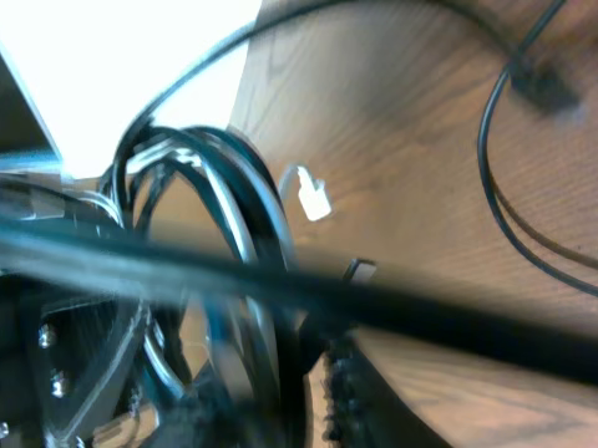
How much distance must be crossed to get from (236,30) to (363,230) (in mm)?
406

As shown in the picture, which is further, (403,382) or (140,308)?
(403,382)

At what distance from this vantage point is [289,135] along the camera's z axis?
0.540 metres

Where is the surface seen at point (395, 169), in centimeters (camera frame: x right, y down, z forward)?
(7.8, -4.4, 33.2)

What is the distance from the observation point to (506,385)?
0.848 feet

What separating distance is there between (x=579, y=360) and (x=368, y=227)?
0.659 feet

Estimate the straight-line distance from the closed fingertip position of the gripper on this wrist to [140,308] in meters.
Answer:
0.070

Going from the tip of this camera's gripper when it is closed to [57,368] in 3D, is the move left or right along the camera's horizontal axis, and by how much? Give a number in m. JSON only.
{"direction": "left", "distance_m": 0.095}

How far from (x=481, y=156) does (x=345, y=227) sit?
19.4cm

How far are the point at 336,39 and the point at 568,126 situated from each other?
0.247m

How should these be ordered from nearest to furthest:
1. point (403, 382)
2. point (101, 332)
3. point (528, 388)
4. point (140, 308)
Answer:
1. point (140, 308)
2. point (101, 332)
3. point (528, 388)
4. point (403, 382)

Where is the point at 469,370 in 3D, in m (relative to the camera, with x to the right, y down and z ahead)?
(0.118, 0.102, 0.288)

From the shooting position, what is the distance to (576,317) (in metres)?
0.211

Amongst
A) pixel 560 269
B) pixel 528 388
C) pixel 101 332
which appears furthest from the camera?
pixel 528 388

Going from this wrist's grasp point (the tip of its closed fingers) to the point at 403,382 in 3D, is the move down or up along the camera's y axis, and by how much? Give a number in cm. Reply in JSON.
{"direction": "down", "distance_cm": 10.8}

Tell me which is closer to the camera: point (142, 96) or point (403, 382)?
point (403, 382)

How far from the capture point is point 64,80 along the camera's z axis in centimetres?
63.3

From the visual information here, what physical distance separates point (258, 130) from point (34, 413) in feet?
1.822

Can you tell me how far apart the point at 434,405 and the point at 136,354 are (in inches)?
10.51

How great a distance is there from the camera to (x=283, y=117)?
55.1 cm

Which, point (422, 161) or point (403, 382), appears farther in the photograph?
point (403, 382)

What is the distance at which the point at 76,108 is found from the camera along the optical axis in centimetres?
70.6

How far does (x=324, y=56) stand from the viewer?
1.360 feet

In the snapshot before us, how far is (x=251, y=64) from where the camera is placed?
64.9 cm

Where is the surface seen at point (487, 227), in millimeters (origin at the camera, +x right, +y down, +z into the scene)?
(116, 2, 255)

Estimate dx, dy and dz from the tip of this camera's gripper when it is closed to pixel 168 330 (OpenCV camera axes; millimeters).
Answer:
(-47, 9, 67)

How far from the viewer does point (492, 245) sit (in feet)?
0.829
